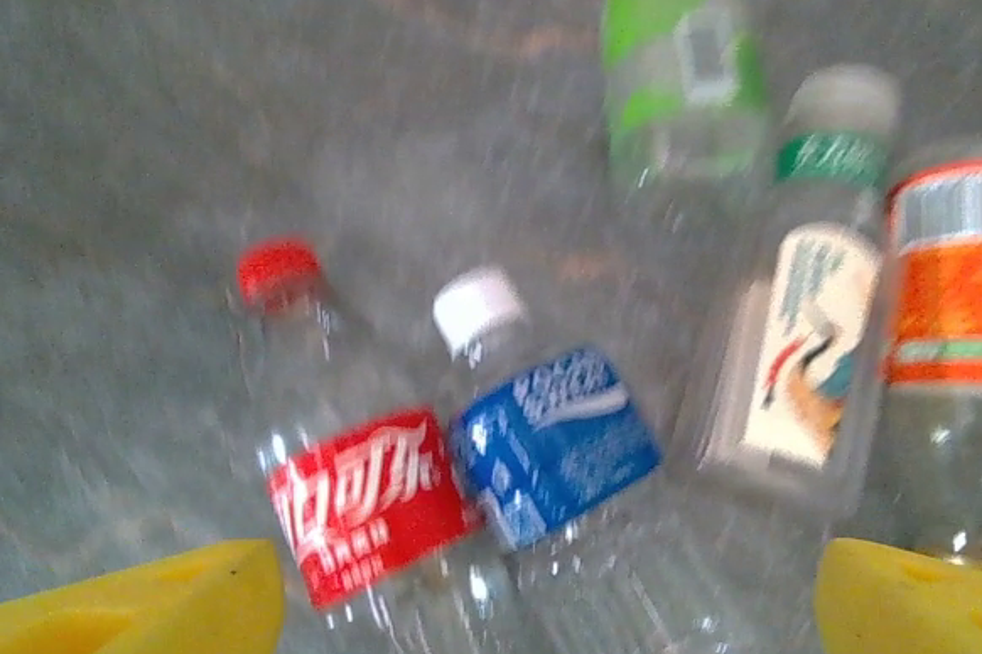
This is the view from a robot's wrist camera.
L/R offset to the red-label bottle at pixel x=363, y=506	Left by 0.056m
